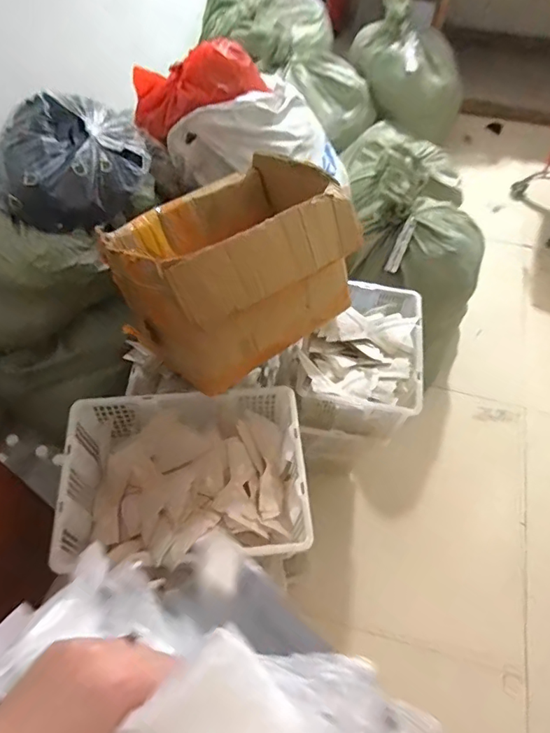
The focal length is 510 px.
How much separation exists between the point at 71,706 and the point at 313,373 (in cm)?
97.8

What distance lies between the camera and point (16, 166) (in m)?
1.064

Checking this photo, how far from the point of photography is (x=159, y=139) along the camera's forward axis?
4.293ft

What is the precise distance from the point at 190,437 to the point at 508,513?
0.948m

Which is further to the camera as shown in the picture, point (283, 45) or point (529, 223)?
point (529, 223)

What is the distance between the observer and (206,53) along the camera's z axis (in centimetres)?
120.1

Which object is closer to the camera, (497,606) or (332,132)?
(497,606)

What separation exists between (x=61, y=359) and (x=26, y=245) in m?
0.332

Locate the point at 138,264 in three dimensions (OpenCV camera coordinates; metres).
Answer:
(-0.250, -0.186, 0.937)

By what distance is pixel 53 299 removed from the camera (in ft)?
4.010

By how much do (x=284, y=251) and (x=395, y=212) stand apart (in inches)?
24.12

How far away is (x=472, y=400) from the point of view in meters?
1.697

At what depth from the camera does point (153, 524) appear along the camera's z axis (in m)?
0.973

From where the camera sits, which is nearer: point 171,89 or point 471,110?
point 171,89

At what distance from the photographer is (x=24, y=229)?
1.115 metres

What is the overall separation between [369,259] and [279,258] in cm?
66.2

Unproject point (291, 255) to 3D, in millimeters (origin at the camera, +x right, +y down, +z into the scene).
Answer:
(31, -212, 979)

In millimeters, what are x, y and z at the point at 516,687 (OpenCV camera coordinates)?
(568, 755, 1204)

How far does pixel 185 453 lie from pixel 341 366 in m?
0.430

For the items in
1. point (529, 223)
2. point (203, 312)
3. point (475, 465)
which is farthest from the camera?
point (529, 223)

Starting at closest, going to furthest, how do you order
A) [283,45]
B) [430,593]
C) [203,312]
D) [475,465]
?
1. [203,312]
2. [430,593]
3. [475,465]
4. [283,45]

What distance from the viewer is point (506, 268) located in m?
2.038

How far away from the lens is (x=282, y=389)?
1.177 m
